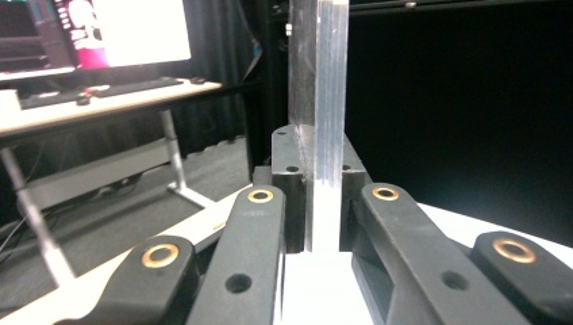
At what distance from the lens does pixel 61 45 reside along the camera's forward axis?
4.257 feet

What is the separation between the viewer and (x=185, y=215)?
1.713 metres

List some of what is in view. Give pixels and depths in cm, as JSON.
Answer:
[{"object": "monitor", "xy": [102, 30], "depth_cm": 132.3}]

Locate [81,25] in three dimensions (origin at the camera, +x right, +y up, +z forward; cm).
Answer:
(-89.7, 60.2, 127.3)

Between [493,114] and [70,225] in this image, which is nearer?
[493,114]

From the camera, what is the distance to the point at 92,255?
4.696 feet

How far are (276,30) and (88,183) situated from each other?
1224 millimetres

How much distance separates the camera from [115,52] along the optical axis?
1387 millimetres

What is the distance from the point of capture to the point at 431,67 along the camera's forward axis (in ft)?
3.407

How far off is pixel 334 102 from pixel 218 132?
2.647m

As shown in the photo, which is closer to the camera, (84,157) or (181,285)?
(181,285)

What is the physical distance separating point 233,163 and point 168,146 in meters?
0.663

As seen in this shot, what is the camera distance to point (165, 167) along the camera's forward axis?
236.0 centimetres

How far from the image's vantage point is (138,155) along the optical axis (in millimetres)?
1678

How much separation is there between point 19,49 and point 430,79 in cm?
165.0

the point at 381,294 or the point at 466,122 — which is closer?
the point at 381,294

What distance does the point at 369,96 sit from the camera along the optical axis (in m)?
1.239

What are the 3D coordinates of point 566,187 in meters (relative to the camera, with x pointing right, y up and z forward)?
(0.831, -0.073, 0.864)
